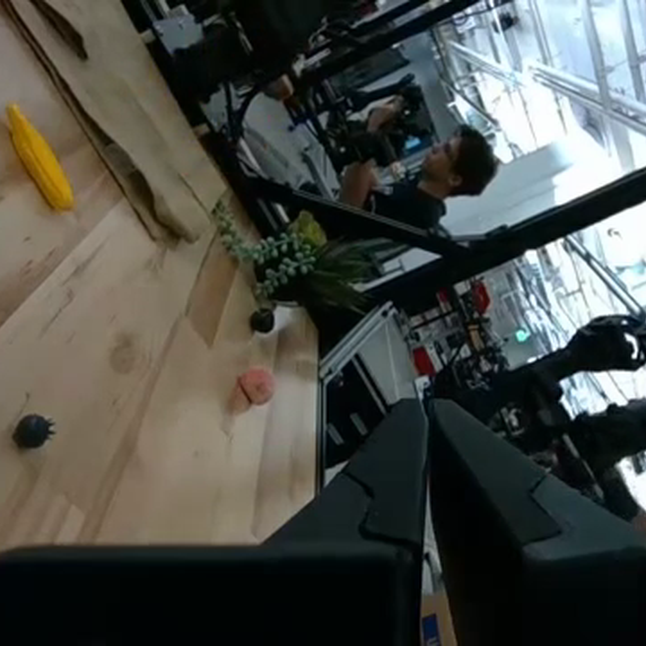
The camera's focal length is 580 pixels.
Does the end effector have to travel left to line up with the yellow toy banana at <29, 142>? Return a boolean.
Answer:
True
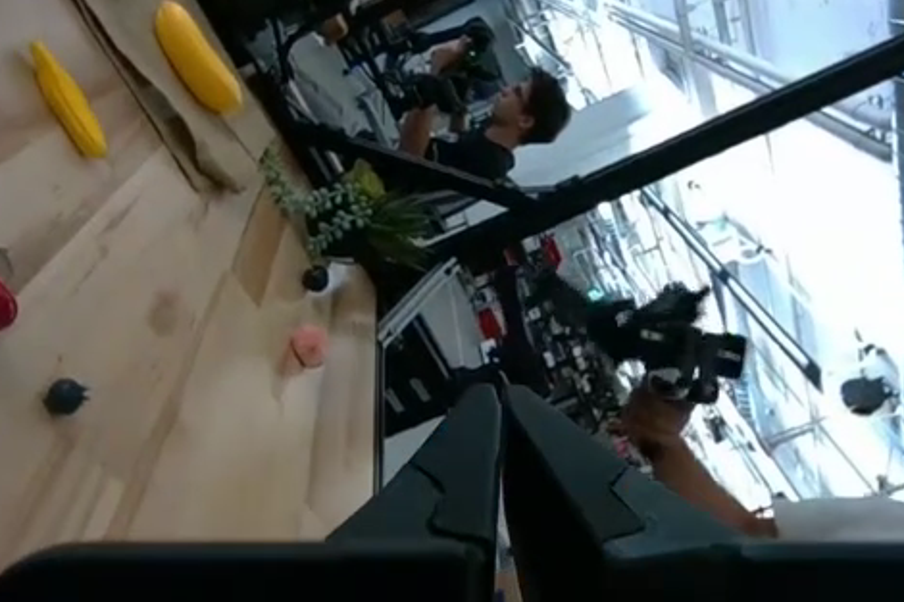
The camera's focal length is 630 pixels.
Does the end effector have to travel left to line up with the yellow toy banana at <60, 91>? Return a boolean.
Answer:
True
